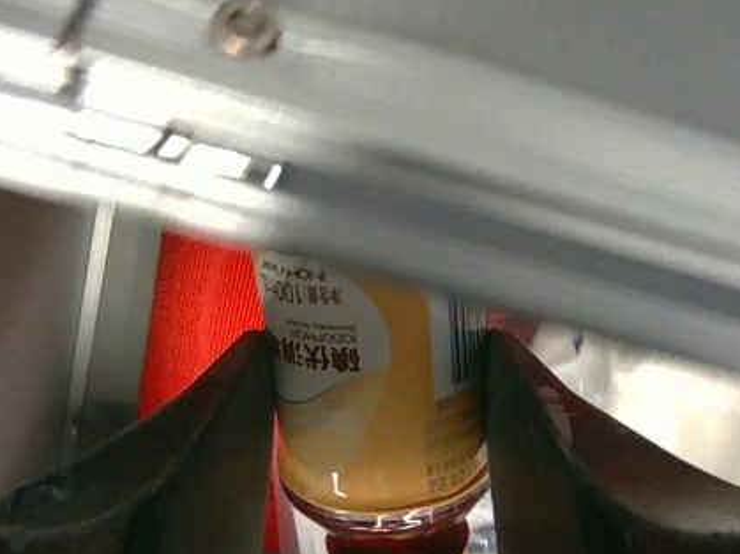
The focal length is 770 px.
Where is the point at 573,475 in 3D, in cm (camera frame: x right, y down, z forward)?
(2.1, 2.1, 7.9)

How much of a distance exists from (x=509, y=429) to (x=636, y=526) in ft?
0.185

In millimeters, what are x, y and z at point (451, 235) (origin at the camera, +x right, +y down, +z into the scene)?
(7, -3, 62)

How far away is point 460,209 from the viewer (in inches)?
2.38

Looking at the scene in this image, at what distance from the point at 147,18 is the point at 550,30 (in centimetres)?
3.1

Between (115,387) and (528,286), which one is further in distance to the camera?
(115,387)

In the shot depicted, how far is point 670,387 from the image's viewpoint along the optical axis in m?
0.154

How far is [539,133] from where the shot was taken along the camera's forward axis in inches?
2.24

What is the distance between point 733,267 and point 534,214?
0.66 inches

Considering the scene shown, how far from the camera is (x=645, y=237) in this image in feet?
0.195

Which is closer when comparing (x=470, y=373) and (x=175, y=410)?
(x=175, y=410)

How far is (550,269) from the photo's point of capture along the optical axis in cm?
6.3

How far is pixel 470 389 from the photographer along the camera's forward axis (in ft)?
0.448

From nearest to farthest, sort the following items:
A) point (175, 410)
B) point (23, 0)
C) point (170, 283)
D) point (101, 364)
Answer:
1. point (23, 0)
2. point (175, 410)
3. point (170, 283)
4. point (101, 364)

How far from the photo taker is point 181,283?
17.7cm

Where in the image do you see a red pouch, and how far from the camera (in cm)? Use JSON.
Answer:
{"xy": [200, 323], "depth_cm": 17.9}

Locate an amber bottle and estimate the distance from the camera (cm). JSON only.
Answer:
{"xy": [389, 445], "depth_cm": 13.3}

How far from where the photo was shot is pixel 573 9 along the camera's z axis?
6.2 cm
